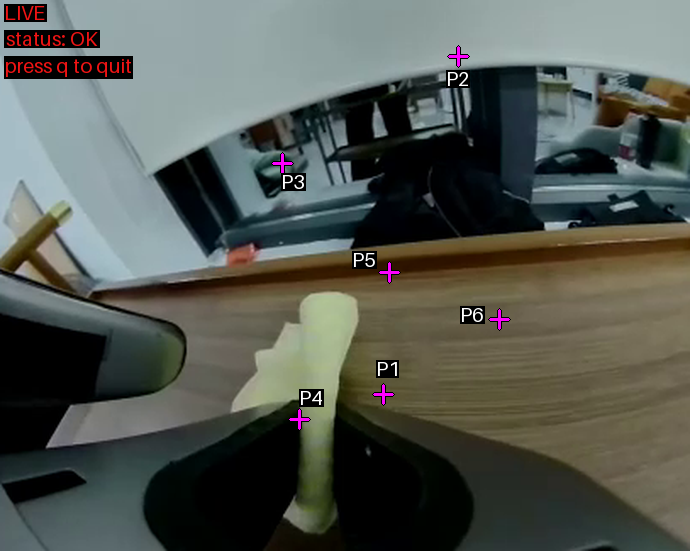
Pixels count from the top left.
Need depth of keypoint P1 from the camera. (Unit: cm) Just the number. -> 10.6
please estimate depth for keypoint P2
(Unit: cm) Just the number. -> 31.2
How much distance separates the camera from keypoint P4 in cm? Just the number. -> 7.5
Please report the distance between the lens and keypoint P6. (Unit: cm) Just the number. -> 11.4
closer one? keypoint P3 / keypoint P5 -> keypoint P5
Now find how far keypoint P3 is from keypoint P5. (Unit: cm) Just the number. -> 135.8
